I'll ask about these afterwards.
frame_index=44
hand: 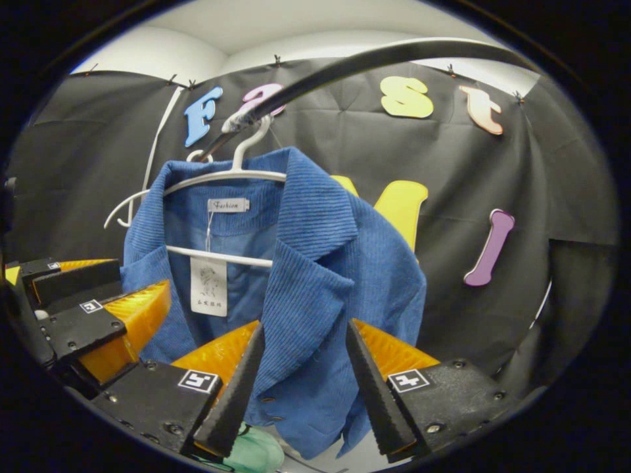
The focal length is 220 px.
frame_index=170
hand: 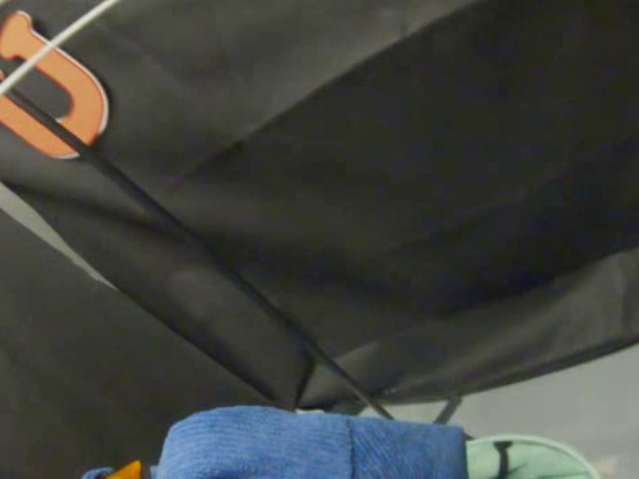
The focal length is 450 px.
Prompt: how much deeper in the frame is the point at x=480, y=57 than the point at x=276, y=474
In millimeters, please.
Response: 413 millimeters

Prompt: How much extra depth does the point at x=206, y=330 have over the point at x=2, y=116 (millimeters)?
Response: 375 millimeters

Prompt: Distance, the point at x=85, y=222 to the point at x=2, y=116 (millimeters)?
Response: 337 millimeters

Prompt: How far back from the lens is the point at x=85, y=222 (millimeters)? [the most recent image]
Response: 867 millimeters

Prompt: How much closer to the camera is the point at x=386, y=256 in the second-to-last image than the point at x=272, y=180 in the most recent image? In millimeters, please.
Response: 519 millimeters

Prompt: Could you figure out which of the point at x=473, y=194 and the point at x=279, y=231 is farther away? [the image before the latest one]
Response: the point at x=473, y=194

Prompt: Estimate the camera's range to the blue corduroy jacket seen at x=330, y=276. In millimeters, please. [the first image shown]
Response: 171 millimeters

